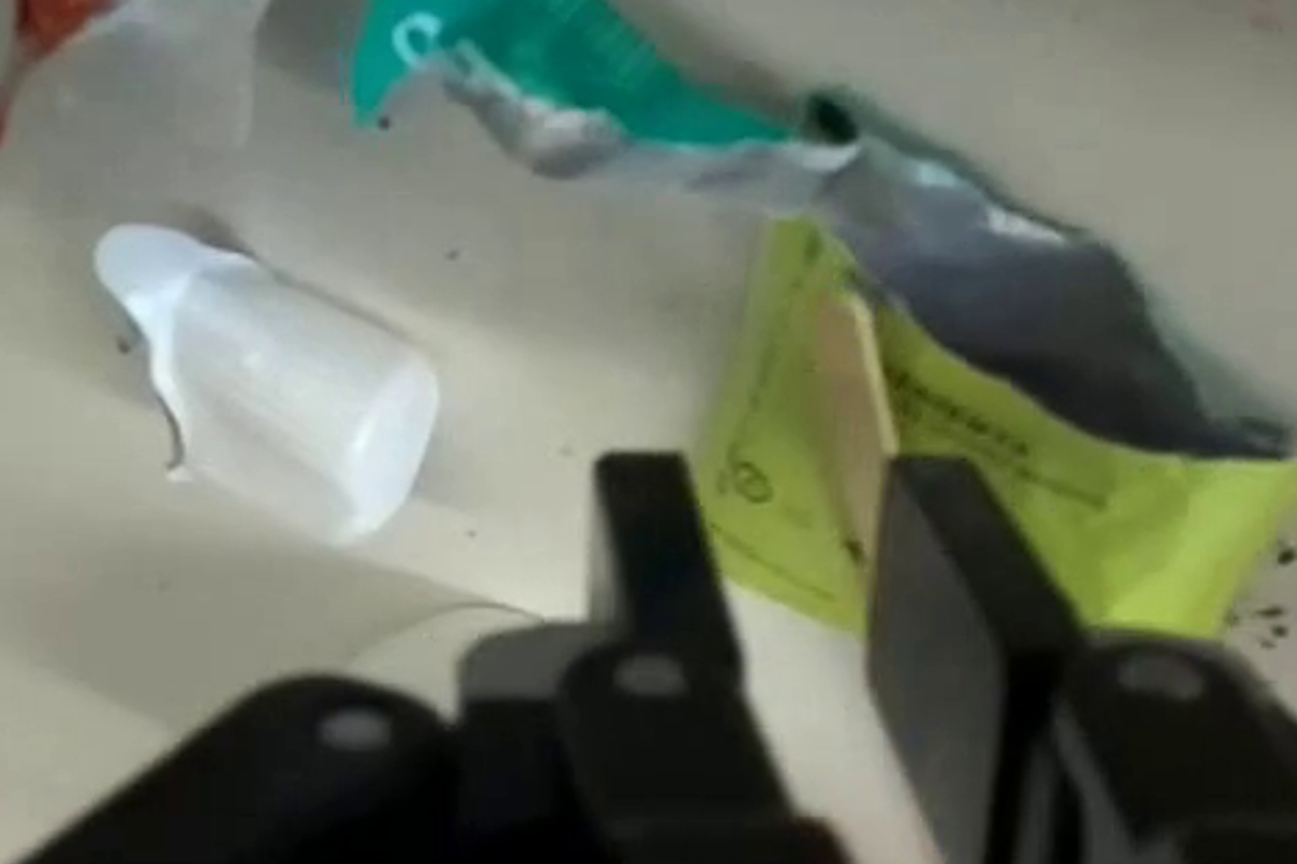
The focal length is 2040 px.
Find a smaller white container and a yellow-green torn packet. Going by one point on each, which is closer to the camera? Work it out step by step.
Smaller white container: at (295, 390), depth ~ 23.7 cm
Yellow-green torn packet: at (1148, 523), depth ~ 19.7 cm
Depths: 19.7 < 23.7
Answer: yellow-green torn packet
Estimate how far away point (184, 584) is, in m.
0.318
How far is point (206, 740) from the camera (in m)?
0.119
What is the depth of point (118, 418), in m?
0.292
